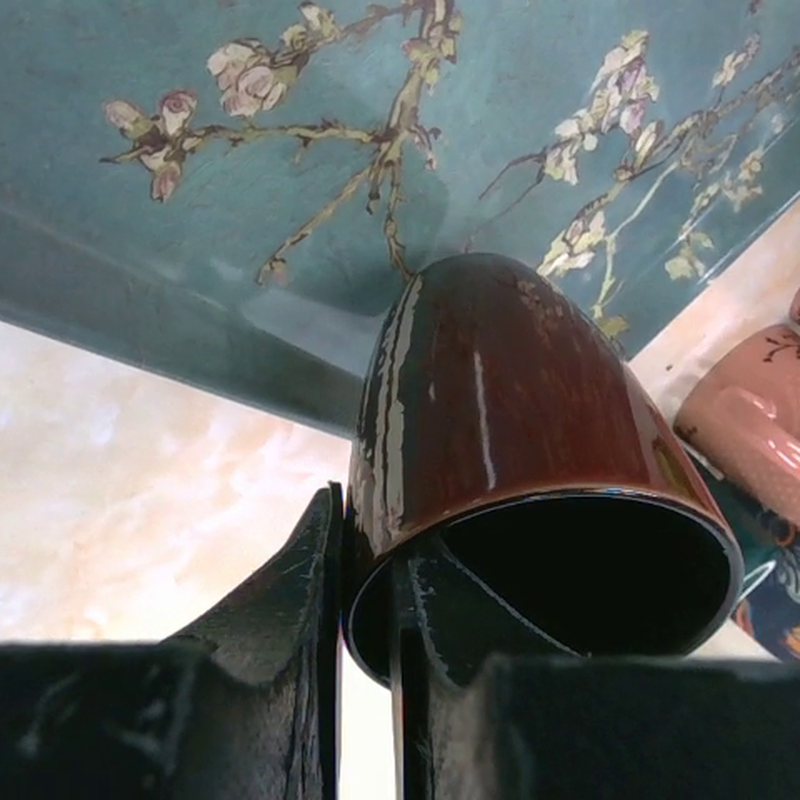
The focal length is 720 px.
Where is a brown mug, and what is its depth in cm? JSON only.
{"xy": [520, 459], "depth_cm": 10.7}
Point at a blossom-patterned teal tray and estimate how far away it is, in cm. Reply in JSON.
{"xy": [167, 179], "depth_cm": 12.9}
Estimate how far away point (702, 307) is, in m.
0.309
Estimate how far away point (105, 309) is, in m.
0.131
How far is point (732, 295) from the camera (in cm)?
32.0
